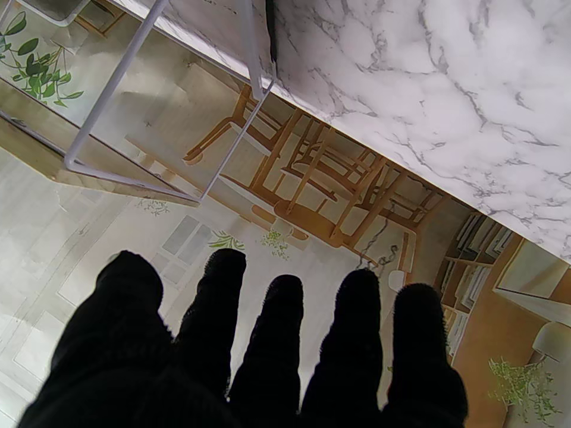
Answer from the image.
Q1. From this vantage point, how far off is point (162, 126) in centimeters?
A1. Approximately 76.5cm.

Q2. What's the spatial distance between point (567, 167) and point (274, 22) in centimeters?
A2. About 25.3cm.

Q3. Please estimate how far point (254, 78) lies from point (162, 126). Measure in centimeters.
A3. It comes to 49.5cm.

Q4. How far do you reckon point (298, 255) is from point (474, 269) in centimeters?
A4. Best guess: 40.7cm.

